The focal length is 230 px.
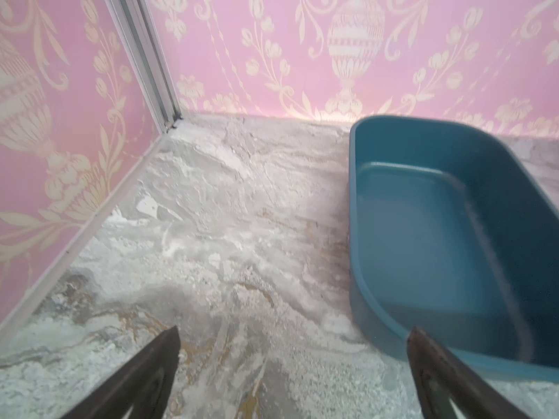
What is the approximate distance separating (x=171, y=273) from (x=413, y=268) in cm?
22.6

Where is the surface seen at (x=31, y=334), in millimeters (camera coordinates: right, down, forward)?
(-191, 90, 196)

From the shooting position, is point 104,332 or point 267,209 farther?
point 267,209

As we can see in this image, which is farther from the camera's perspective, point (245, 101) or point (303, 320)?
point (245, 101)

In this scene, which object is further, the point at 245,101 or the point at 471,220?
the point at 245,101

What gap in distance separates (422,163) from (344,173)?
0.101 metres

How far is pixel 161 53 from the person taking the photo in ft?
1.287

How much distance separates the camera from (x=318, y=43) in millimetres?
350

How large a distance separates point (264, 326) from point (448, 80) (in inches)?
16.70

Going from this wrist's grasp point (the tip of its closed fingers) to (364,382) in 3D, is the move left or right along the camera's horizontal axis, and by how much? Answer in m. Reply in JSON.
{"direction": "right", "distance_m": 0.055}

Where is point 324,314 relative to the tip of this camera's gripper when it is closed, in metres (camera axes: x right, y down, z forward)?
(0.033, 0.033, 0.101)

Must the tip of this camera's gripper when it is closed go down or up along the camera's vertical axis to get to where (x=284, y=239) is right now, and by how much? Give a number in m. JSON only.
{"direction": "up", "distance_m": 0.020}

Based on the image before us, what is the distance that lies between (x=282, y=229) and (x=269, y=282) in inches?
2.28

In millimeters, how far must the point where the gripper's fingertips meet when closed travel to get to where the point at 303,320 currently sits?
106

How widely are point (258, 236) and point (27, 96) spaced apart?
0.267m

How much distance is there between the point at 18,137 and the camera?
0.812 feet

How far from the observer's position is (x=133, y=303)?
20.7 centimetres

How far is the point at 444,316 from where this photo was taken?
187mm

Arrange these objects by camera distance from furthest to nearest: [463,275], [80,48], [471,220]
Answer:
[80,48] → [471,220] → [463,275]

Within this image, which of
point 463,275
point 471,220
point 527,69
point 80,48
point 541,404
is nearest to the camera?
point 541,404

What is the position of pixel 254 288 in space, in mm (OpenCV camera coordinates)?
(-21, 65, 212)

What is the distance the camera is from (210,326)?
193 millimetres

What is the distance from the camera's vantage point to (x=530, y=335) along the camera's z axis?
0.577 feet

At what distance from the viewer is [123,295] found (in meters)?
0.212

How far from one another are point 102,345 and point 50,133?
229 millimetres

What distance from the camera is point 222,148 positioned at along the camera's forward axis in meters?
0.349

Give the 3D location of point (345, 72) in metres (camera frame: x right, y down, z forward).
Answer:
(0.108, -0.207, 0.370)
